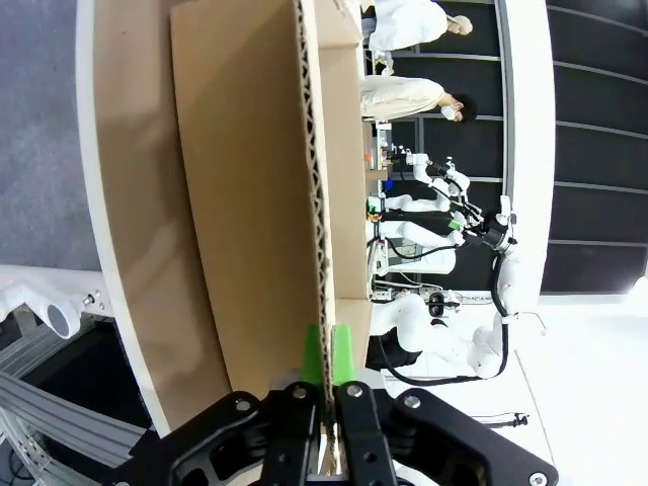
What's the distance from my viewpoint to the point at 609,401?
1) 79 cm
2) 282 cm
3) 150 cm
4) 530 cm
2) 282 cm
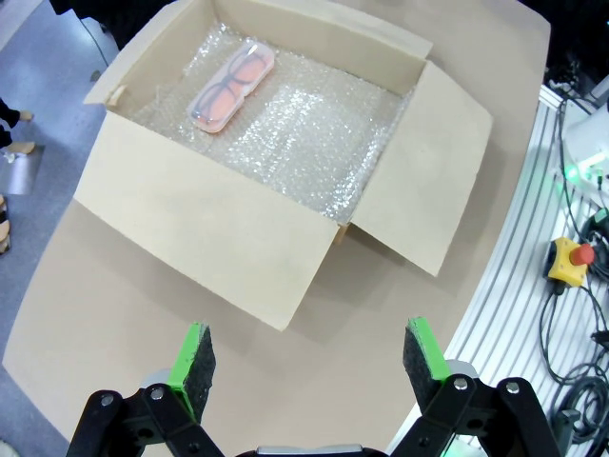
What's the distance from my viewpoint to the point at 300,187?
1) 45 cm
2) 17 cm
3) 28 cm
1) 45 cm
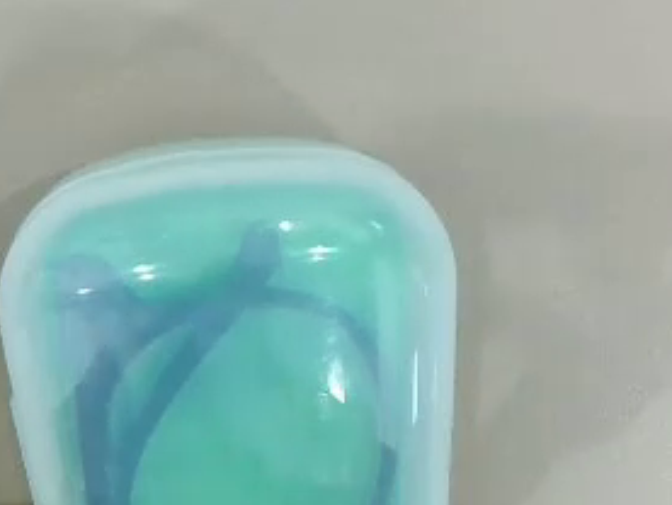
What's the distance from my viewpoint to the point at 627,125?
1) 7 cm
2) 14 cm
2) 14 cm
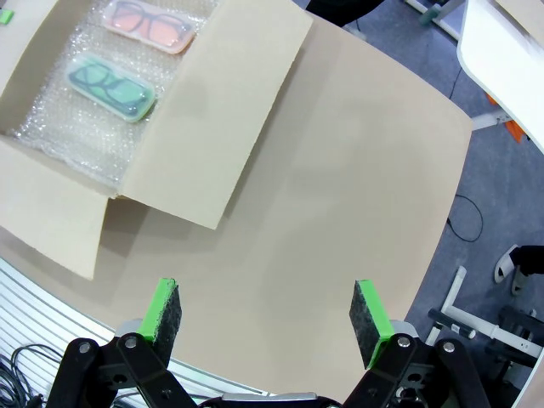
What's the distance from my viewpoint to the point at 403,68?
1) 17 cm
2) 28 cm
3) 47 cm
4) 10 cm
3) 47 cm
